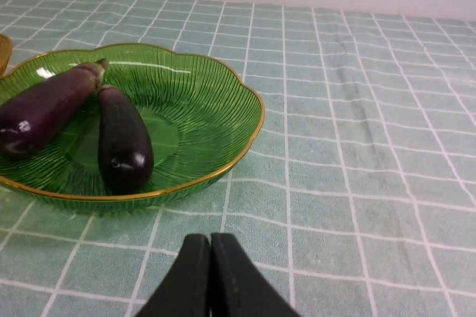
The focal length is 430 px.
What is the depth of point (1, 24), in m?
0.600
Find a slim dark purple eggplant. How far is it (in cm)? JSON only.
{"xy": [32, 116], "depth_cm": 34.2}
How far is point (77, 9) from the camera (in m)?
0.663
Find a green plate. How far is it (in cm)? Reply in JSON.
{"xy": [200, 109], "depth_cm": 42.6}
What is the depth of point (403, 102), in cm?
45.8
